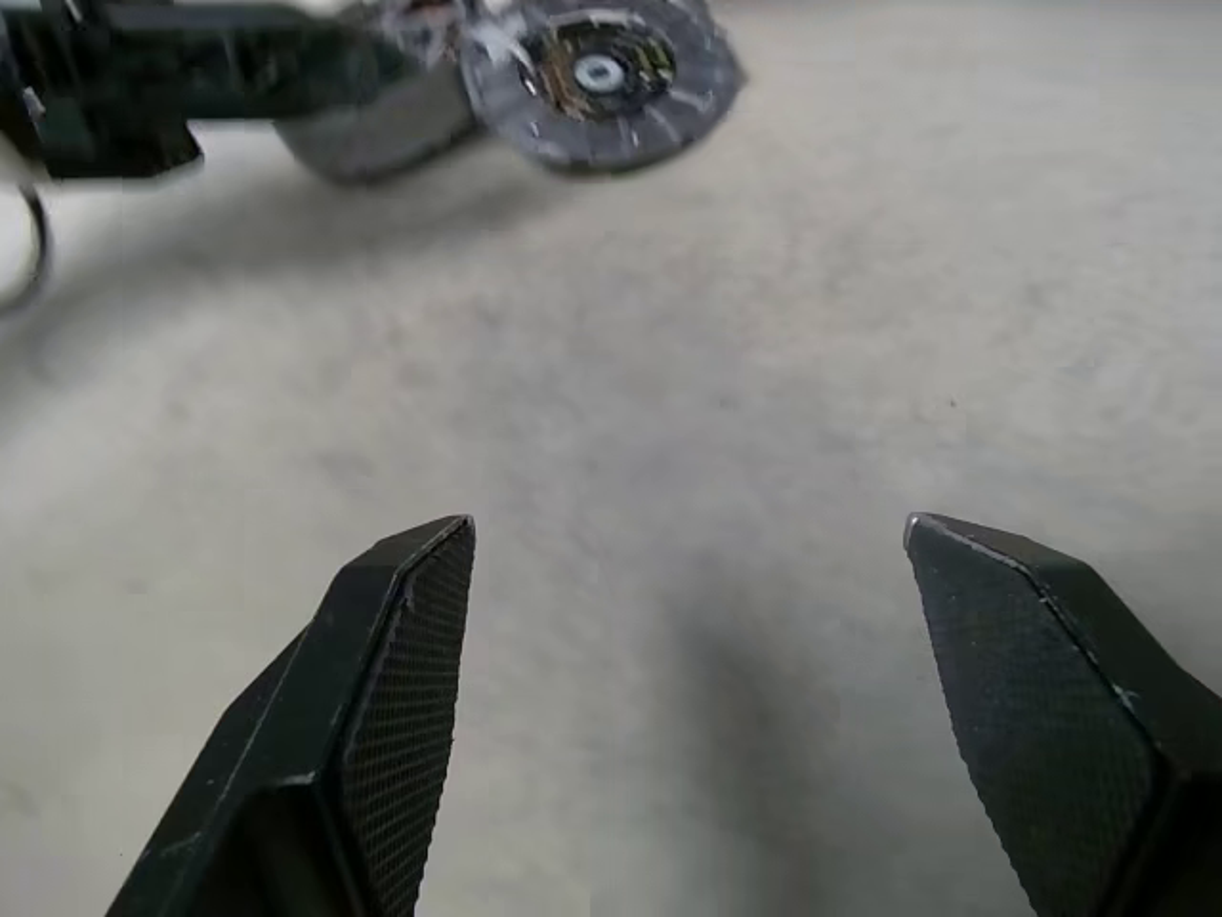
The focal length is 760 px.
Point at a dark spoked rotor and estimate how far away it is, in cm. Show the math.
Pixel: (592, 86)
Edges: (468, 85), (739, 85)
Apparent size = 739 - 468 = 271 px
Actual size ≈ 8.3 cm
Depth = focal length × actual size / apparent size = 760 × 8.3 / 271 = 23.3 cm
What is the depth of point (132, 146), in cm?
20.2
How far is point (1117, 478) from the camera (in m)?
0.140
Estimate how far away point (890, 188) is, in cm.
18.8
